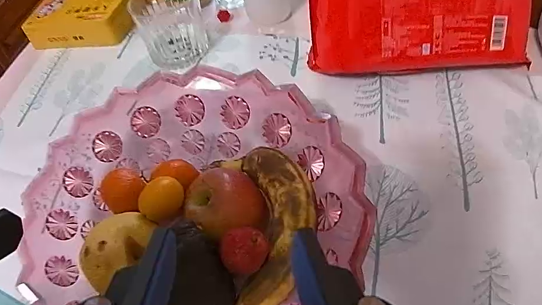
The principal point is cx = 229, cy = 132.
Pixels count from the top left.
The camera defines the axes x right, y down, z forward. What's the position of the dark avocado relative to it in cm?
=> (-2.1, 9.1, 21.7)
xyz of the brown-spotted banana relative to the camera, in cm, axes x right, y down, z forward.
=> (3.8, 3.5, 25.4)
